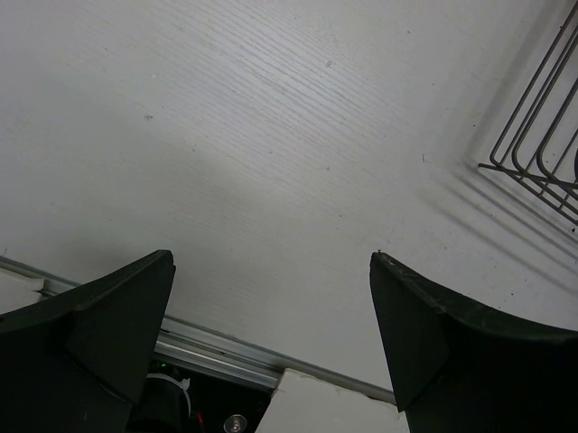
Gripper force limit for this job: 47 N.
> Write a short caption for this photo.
A gripper over a pale surface beside a dark wire rack.
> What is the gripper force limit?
47 N
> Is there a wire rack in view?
Yes, part of one is visible at the right edge.
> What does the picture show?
Two dark gripper fingers reach over a mostly bare, pale surface with part of a metal wire rack at the upper right.
> Measured from the camera, is the point at 570,300 farther than the point at 539,31?
yep
